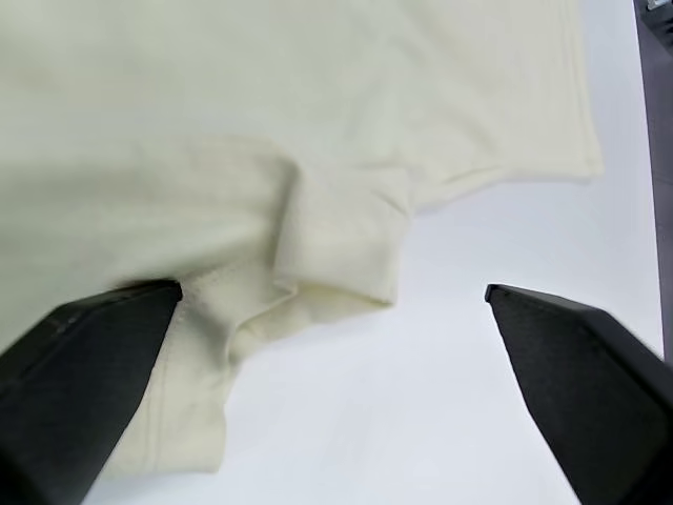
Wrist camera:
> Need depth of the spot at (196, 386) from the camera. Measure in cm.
10.2 centimeters
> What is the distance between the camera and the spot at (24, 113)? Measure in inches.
3.2 inches
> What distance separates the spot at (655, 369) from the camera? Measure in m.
0.051 meters
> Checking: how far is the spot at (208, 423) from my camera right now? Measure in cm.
10.3 centimeters
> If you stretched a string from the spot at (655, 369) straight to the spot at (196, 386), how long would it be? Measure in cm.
11.1 centimeters
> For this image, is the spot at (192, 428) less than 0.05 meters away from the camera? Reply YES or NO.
NO
